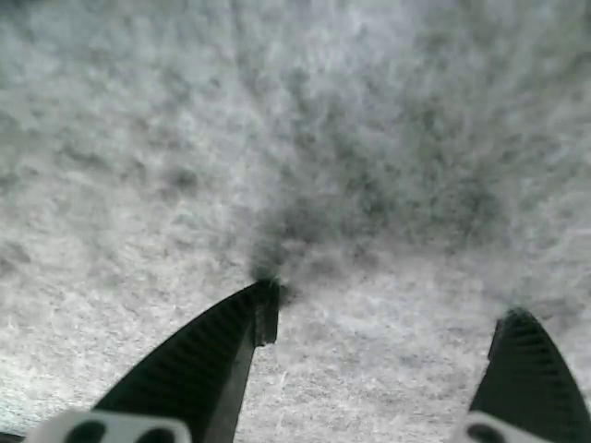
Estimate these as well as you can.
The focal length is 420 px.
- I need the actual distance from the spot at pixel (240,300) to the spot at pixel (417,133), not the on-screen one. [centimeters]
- 6.1 centimeters.
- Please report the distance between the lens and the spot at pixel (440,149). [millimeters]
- 74 millimeters.
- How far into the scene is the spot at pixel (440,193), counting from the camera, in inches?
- 3.2 inches.
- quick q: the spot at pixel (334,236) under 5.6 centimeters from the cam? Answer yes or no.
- No.
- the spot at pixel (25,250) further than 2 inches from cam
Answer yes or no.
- Yes.
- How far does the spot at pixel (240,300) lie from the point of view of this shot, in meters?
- 0.107 meters.
